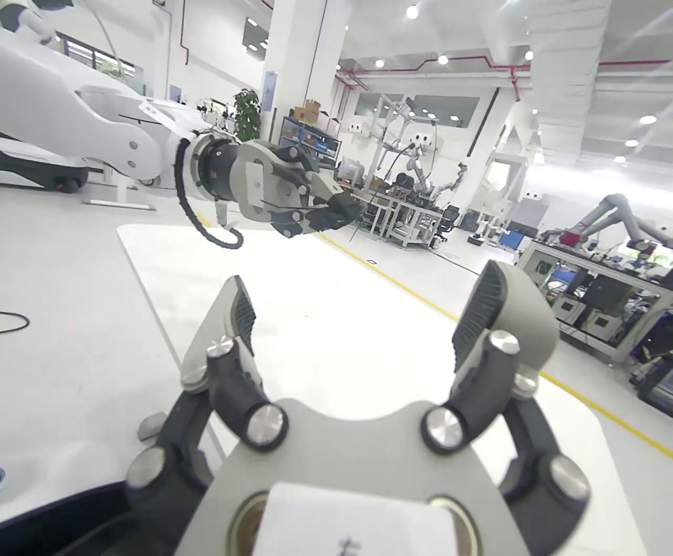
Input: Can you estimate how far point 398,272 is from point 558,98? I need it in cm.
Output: about 533.9 centimeters
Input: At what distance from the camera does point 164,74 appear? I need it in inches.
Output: about 208.3 inches
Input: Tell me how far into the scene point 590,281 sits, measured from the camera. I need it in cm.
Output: about 271.0 centimeters
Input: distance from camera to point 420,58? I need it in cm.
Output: about 607.5 centimeters
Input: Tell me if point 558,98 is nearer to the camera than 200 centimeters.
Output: no
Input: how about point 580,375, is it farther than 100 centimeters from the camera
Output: yes
